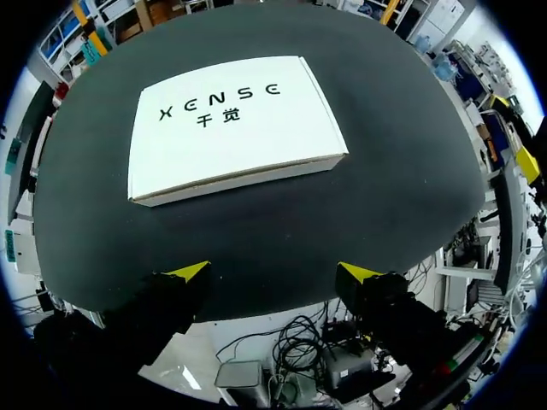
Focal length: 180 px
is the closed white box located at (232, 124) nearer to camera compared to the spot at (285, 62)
yes
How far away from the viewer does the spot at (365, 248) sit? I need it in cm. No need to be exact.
The depth is 17 cm.
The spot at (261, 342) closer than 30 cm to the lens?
no
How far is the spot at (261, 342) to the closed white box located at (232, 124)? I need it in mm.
That's roughly 963 mm.
